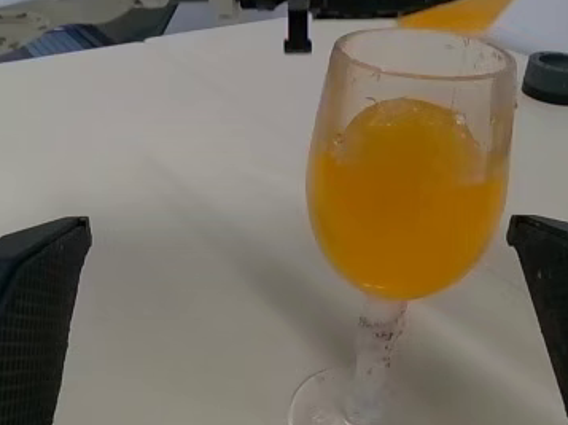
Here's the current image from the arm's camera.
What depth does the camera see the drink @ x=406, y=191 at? 18.9 cm.
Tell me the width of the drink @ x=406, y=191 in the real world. 6.2 cm.
